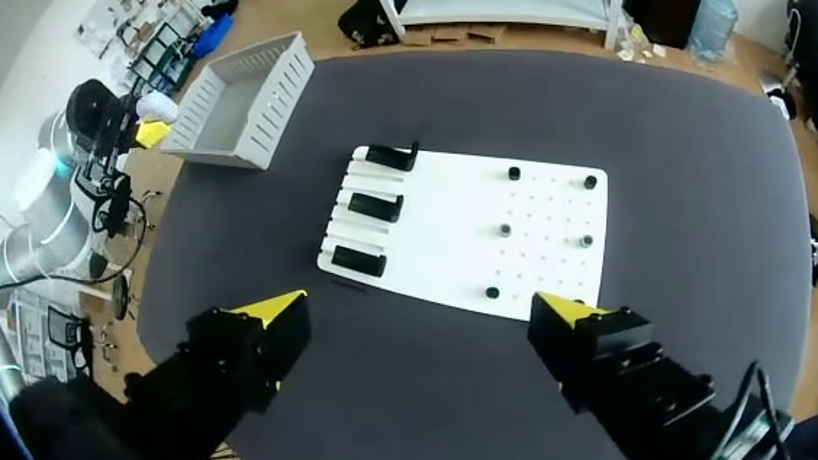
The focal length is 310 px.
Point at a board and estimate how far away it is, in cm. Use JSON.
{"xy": [469, 264], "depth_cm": 28.7}
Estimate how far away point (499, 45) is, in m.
1.364
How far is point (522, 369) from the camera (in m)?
0.237
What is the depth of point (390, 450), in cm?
23.0
